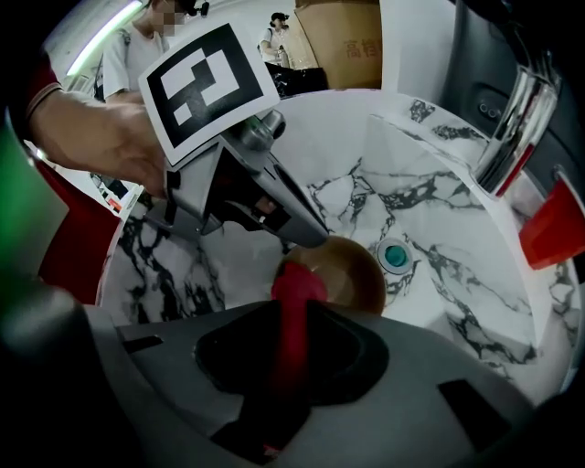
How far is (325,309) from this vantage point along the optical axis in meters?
0.087

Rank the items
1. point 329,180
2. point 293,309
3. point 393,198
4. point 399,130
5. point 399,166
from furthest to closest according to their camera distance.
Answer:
1. point 329,180
2. point 393,198
3. point 399,166
4. point 399,130
5. point 293,309

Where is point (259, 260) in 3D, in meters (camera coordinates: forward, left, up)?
(0.219, 0.056, -0.044)

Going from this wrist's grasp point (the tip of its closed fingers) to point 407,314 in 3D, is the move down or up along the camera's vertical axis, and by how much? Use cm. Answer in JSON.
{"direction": "down", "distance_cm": 5.9}

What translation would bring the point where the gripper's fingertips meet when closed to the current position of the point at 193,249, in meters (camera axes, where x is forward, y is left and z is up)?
(0.057, 0.129, 0.030)

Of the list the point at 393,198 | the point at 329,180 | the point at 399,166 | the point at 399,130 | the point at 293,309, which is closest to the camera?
the point at 293,309

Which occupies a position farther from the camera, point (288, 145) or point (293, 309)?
point (288, 145)

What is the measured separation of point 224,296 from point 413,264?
301 mm

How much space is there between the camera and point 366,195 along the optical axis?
0.831 ft

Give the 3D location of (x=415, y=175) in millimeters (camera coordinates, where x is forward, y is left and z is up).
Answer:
(144, -167, 80)

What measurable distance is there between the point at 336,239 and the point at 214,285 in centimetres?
18.3

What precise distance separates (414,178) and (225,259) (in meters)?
0.323

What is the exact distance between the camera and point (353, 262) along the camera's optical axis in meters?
0.162

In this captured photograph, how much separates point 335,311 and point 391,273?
0.152m

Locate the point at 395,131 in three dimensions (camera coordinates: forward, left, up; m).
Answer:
(0.145, -0.147, 0.147)

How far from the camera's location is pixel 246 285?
0.201 metres

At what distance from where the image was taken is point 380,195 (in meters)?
0.240

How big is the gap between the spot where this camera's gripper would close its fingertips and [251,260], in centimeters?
13.0

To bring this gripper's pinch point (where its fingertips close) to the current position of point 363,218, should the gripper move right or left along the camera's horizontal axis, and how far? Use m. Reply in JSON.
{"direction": "right", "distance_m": 0.131}

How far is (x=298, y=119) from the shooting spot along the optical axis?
0.583ft

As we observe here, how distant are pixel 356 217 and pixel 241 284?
0.739ft

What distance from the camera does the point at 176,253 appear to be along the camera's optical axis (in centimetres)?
13.3

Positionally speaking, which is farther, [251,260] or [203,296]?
[251,260]

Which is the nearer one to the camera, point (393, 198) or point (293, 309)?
point (293, 309)

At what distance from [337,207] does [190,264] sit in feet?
0.828

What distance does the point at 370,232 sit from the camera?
0.213 metres

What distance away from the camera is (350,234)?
0.217m
